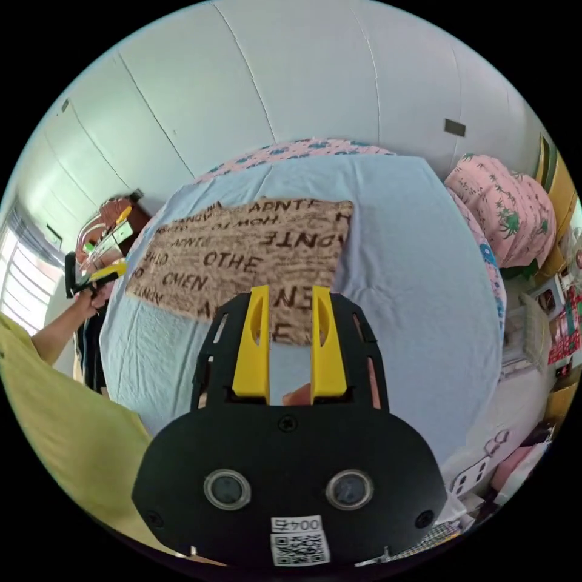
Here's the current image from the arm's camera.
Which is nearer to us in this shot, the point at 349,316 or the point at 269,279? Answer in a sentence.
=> It looks like the point at 349,316 is nearer.
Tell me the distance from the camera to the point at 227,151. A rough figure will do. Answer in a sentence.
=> Its depth is about 71 cm.
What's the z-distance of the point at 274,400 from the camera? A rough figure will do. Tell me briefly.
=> Approximately 21 cm.
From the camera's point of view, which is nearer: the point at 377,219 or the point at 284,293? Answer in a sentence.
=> It looks like the point at 284,293 is nearer.
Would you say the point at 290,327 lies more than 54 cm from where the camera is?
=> no
